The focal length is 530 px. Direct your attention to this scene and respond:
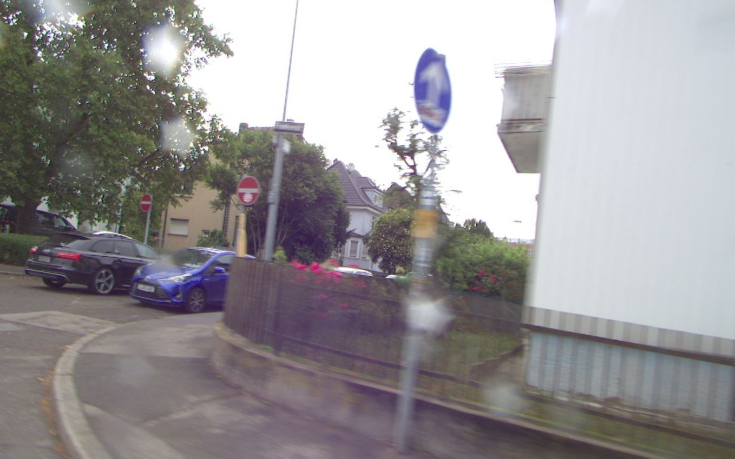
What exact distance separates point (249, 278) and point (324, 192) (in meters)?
25.4

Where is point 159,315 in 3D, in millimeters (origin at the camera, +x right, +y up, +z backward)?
(-4427, -1758, -10966)

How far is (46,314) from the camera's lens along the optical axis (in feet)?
29.4

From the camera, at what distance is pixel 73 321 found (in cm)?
871

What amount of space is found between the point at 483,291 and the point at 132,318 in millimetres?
10292

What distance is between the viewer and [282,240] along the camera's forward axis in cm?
3374

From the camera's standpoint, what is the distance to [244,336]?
532cm

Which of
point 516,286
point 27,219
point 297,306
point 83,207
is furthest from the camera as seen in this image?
point 27,219

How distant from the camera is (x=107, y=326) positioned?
28.6 feet

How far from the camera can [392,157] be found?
1319cm

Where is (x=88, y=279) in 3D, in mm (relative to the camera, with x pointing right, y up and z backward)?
(-6609, -1133, -12171)

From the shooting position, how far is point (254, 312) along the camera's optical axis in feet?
17.2

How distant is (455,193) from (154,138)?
16.4 meters

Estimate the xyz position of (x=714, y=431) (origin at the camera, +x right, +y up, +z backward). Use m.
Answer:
(3.95, -2.23, -6.27)

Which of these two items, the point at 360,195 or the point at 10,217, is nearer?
the point at 10,217

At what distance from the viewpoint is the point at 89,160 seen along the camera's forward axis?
1840cm

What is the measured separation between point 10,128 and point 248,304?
16.1 m

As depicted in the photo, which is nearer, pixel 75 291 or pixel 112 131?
pixel 75 291

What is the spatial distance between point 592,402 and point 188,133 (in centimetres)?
2411

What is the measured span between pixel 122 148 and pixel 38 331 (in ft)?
46.6

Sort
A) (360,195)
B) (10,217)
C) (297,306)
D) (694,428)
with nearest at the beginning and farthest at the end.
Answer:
(297,306) < (694,428) < (10,217) < (360,195)

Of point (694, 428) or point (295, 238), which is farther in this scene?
point (295, 238)

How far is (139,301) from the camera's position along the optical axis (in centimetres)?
1166
